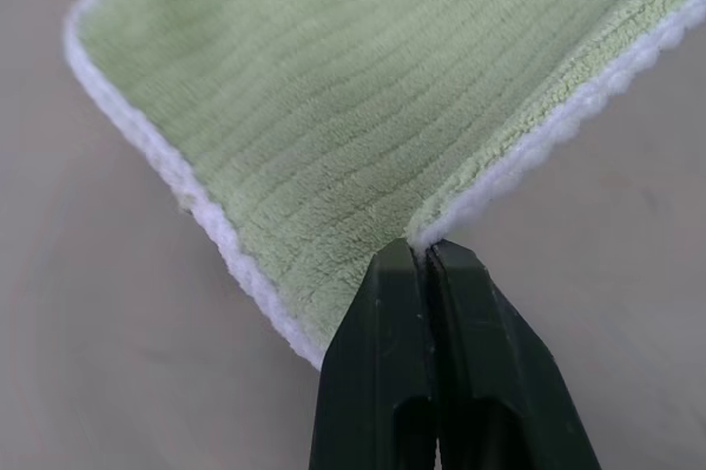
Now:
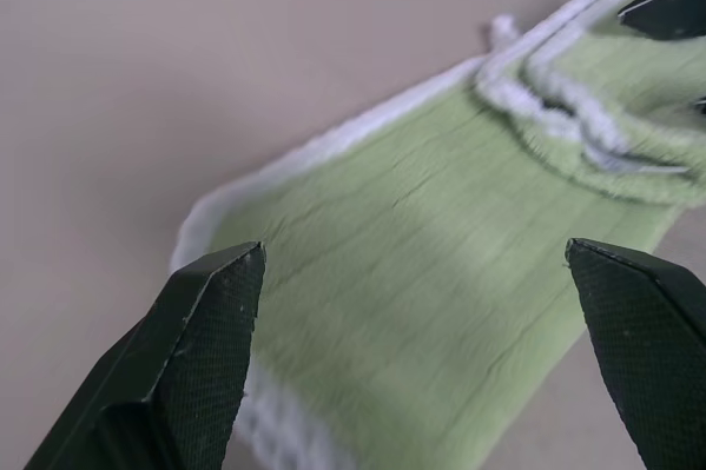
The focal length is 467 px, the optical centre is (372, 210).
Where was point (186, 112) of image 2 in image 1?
out of view
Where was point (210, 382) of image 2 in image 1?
on the gripper
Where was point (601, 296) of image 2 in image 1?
on the gripper
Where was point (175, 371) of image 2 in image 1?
on the gripper
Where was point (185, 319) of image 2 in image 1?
on the gripper
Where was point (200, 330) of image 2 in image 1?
on the gripper
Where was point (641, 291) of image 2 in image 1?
on the gripper
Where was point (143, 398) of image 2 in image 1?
on the gripper
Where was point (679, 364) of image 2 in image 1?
on the gripper
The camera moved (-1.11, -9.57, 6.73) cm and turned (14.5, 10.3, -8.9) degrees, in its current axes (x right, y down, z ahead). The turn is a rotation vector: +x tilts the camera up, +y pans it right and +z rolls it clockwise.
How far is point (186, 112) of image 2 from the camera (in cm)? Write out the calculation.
Same point in image 1: out of view, so can't triangulate
Depth by eye ≈ 16.6 cm
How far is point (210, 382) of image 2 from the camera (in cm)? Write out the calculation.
Same point in image 1: it moves with the camera, so can't triangulate
Depth by eye ≈ 7.0 cm
